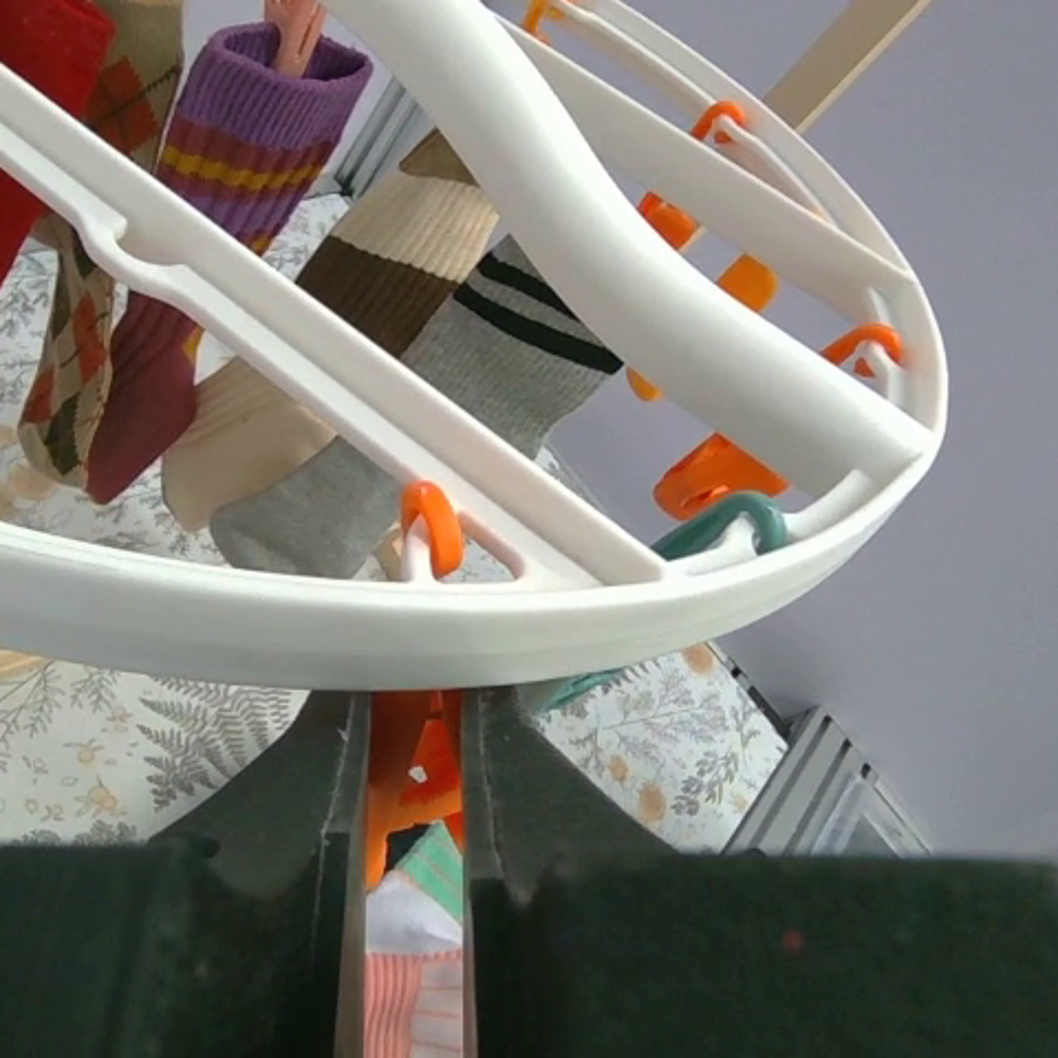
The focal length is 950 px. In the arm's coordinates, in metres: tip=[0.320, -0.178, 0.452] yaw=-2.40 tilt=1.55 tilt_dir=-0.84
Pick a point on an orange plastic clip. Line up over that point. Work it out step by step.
Orange plastic clip: pixel (400, 805)
Going straight down, the gripper lands at: (422, 658)
Gap right in the picture ≈ -0.004 m
Gap up in the picture ≈ -0.025 m
Picture right, in the arm's axes = (cos(yaw), sin(yaw)) = (cos(-2.40), sin(-2.40)) = (-0.737, -0.675)
Picture up, in the arm's axes = (-sin(yaw), cos(yaw)) = (0.675, -0.737)
Move = gap right × picture right + gap up × picture up = -0.004 × (-0.737, -0.675) + (-0.025) × (0.675, -0.737) = (-0.014, 0.021) m
New position = tip + move = (0.320, -0.178) + (-0.014, 0.021) = (0.306, -0.157) m
Distance to move = √((-0.014)² + 0.021²) = 0.025 m
Already lined up (within 0.02 m)? 0.025 ≥ 0.02, so no
